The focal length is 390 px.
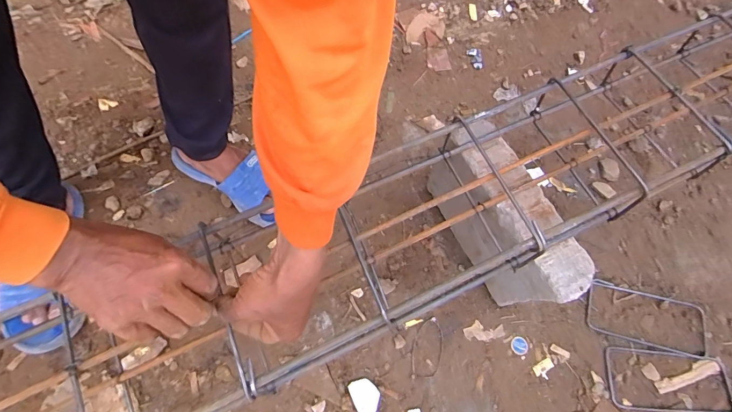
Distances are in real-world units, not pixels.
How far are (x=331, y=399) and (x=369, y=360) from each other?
79 mm

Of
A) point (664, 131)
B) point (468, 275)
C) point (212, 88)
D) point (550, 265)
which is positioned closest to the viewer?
point (468, 275)

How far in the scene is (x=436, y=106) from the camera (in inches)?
33.30

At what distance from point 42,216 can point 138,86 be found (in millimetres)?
671

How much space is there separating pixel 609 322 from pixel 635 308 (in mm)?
57

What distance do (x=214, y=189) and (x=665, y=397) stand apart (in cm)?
83.7

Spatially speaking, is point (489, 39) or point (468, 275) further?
point (489, 39)

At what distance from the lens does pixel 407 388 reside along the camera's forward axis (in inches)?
23.91

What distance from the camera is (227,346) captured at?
2.063 feet

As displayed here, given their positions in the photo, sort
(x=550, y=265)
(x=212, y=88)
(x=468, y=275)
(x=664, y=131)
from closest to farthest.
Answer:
(x=468, y=275) → (x=550, y=265) → (x=212, y=88) → (x=664, y=131)

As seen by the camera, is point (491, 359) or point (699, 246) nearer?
point (491, 359)

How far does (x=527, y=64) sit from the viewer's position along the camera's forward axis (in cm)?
89.5

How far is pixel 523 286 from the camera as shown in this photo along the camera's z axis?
55.7 centimetres

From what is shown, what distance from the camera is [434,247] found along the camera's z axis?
0.700 m

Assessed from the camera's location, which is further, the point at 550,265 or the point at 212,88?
the point at 212,88

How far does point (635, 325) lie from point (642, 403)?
0.119 meters

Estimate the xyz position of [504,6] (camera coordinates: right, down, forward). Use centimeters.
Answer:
(36.0, -52.0, 97.8)

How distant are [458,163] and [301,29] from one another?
1.293 feet

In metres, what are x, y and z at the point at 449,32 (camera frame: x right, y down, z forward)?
(0.207, -0.430, 0.934)

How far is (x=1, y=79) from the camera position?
0.489 meters

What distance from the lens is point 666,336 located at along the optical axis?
0.649 meters

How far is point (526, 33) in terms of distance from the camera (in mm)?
939

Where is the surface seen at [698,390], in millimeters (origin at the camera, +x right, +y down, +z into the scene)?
(531, 294, 612)
